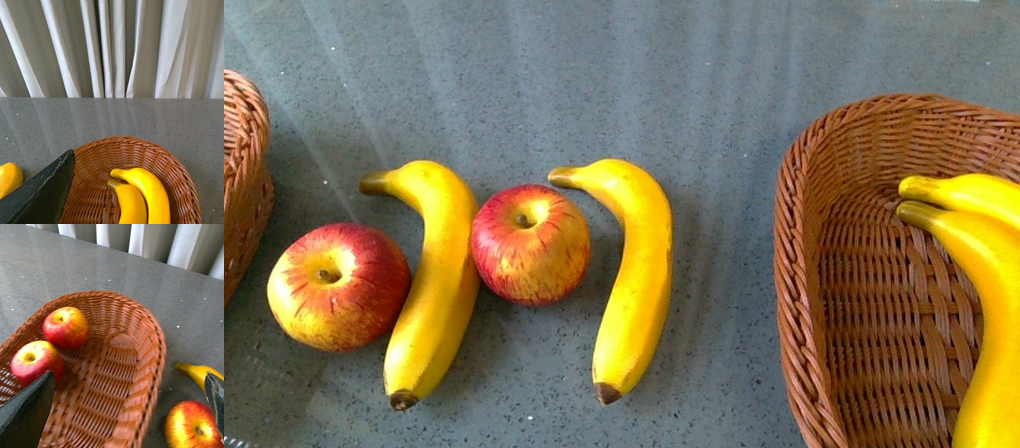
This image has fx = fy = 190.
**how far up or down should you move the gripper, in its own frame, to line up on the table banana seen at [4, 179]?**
Estimate: 198 mm down.

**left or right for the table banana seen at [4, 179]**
Left.

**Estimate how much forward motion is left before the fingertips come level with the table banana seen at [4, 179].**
I'd say 151 mm.

